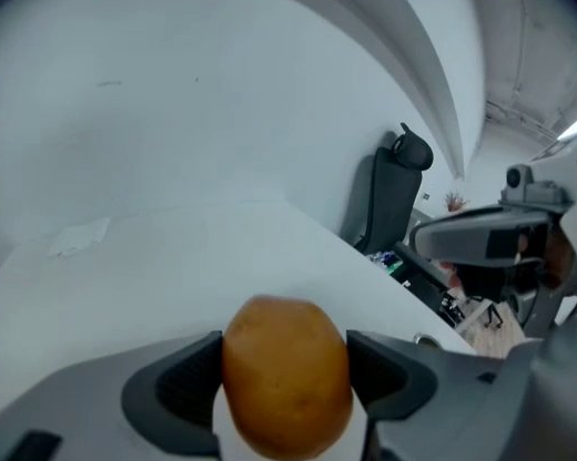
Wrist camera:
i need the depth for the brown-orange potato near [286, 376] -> Relative to the camera, the brown-orange potato near [286, 376] sits at a depth of 4.8 centimeters.
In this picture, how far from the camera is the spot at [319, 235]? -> The estimated depth of the spot at [319, 235] from the camera is 37.1 centimeters.
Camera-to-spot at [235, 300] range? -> The spot at [235, 300] appears at a camera distance of 18.2 centimeters.
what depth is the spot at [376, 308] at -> The camera's distance to the spot at [376, 308] comes out to 21.0 centimeters.
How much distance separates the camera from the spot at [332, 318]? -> The spot at [332, 318] lies at roughly 18.5 centimeters from the camera.
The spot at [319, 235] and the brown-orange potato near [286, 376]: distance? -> The actual distance between the spot at [319, 235] and the brown-orange potato near [286, 376] is close to 33.3 centimeters.
